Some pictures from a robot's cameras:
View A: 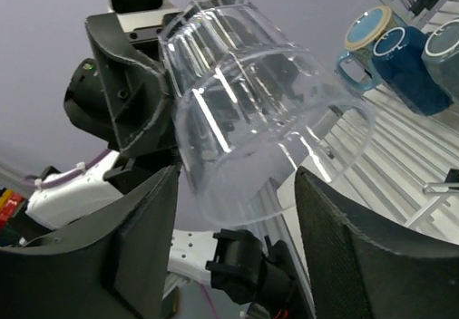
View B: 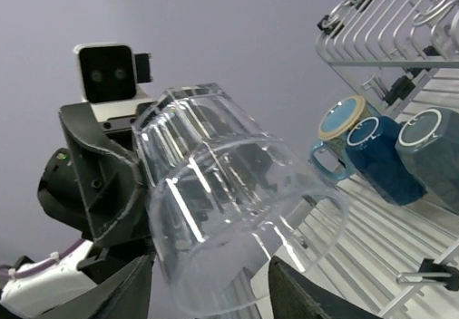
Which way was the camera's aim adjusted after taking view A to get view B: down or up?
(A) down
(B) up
B
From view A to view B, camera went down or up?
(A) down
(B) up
B
